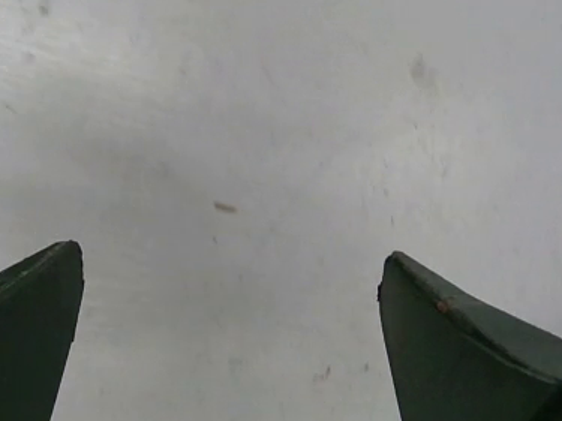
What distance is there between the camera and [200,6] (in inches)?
10.68

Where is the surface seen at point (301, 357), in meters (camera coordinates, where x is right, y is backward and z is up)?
(0.011, -0.327, -0.080)

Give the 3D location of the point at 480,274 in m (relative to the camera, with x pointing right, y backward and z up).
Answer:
(0.119, -0.360, -0.038)

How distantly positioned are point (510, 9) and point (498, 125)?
6.5 centimetres

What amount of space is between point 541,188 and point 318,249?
15.0 centimetres

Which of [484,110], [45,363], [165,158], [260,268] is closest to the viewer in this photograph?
[45,363]

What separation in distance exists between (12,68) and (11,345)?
18.0 centimetres

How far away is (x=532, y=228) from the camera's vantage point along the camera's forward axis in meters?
0.368

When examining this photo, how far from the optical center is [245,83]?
0.286 meters

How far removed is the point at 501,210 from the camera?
0.357 meters

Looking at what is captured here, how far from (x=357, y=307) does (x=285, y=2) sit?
16.8 centimetres

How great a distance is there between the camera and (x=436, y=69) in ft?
1.060

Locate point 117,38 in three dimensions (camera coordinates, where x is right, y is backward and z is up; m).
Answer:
(-0.074, -0.261, 0.078)

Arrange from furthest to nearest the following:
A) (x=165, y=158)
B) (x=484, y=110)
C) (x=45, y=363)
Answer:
(x=484, y=110), (x=165, y=158), (x=45, y=363)

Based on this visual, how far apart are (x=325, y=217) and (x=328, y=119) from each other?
0.052m

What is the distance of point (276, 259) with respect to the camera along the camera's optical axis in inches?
12.21

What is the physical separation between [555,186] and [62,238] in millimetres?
289

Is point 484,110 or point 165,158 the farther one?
point 484,110

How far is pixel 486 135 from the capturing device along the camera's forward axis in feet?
1.125

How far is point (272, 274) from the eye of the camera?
311 millimetres

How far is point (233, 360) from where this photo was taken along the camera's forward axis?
1.025ft

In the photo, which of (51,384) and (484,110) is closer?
(51,384)

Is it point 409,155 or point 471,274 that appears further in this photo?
point 471,274
